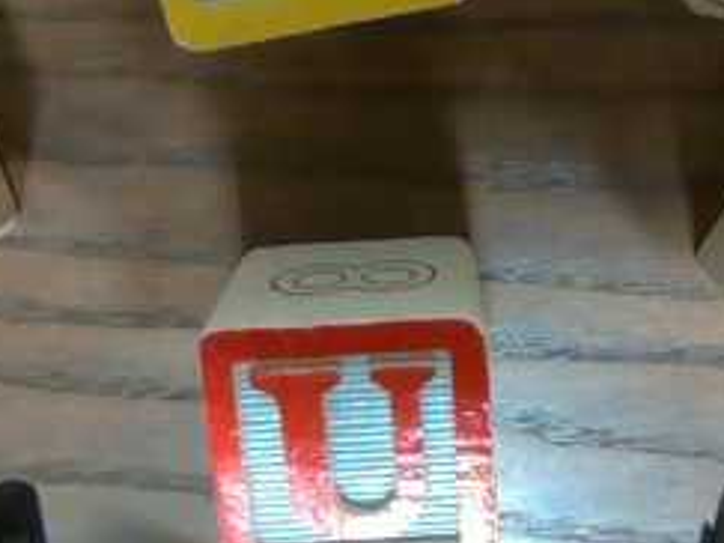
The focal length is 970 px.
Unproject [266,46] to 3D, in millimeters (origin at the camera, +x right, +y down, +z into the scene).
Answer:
(-12, -29, 121)

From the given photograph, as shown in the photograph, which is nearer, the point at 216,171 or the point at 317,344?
the point at 317,344

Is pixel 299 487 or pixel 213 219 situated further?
pixel 213 219

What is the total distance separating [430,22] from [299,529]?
6.2 centimetres

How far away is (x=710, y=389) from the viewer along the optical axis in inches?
5.20

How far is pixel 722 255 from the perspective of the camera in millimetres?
119

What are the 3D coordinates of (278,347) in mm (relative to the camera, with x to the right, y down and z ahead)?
(-9, 8, 101)

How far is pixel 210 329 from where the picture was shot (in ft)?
0.334

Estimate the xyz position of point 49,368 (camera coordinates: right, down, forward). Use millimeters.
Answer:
(-44, 13, 136)

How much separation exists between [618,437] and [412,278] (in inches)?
1.74

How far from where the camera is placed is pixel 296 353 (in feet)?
0.330

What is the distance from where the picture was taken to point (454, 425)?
0.102 metres

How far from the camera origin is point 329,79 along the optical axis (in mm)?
122

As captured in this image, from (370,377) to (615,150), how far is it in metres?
0.046

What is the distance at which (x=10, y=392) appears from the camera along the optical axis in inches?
5.42

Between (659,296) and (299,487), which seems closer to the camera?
(299,487)

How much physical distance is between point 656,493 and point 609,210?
0.042 meters

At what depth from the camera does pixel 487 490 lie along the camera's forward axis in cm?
10.4

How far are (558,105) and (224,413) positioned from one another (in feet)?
0.184

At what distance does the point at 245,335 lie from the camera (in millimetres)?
101
